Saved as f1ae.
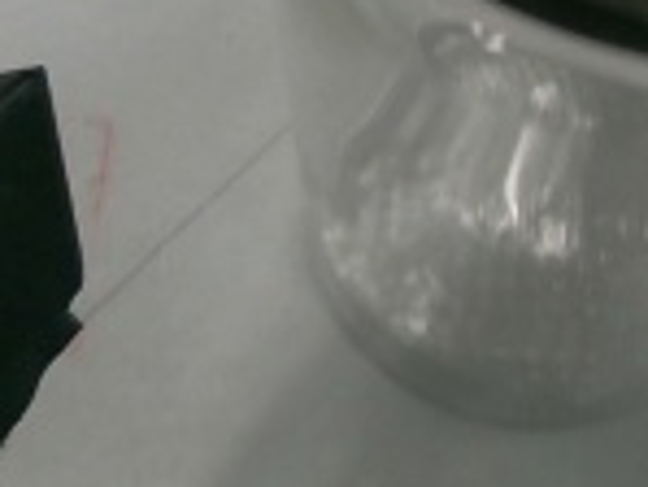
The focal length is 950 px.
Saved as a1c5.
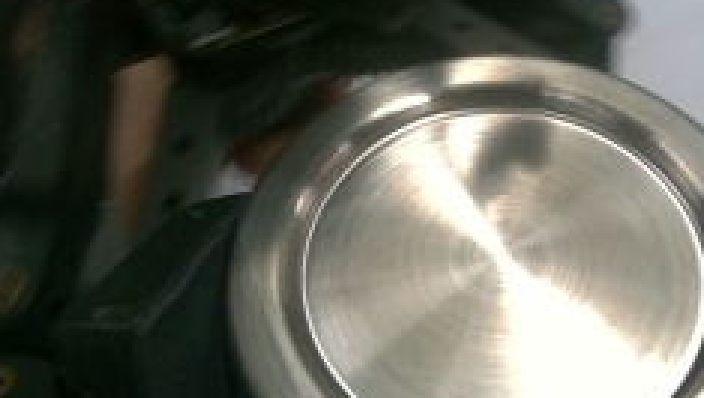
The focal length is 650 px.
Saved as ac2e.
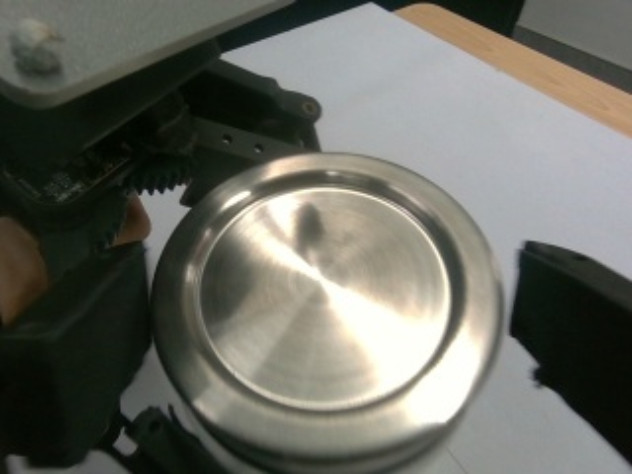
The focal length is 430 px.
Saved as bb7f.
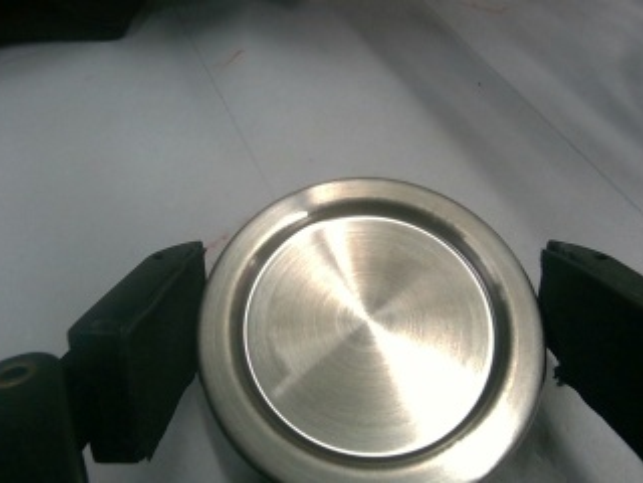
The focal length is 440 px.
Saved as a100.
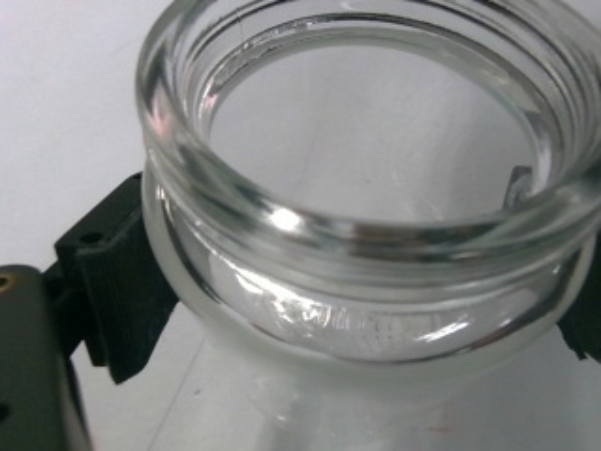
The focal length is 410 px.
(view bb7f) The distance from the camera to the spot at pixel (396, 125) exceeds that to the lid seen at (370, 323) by 0.064 meters.
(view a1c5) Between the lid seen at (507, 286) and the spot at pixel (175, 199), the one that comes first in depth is the lid seen at (507, 286).
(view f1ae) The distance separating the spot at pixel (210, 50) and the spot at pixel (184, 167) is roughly 0.026 meters.
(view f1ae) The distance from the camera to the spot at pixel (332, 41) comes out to 0.174 meters.
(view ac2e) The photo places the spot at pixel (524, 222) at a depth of 0.315 meters.
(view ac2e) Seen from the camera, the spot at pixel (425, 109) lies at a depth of 0.399 meters.
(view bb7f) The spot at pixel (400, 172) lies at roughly 0.133 meters from the camera.
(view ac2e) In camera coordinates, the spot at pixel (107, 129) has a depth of 0.082 meters.
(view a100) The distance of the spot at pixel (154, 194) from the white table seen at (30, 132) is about 0.235 meters.
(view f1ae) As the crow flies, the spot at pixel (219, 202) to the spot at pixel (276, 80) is 0.027 meters.
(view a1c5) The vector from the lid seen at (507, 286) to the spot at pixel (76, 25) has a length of 0.085 meters.
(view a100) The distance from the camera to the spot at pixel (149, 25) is 0.333 meters.
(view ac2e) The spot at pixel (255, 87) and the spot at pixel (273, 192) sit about 0.057 meters from each other.
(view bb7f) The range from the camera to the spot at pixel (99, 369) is 0.062 meters.
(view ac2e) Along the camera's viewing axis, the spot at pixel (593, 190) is 0.335 meters out.
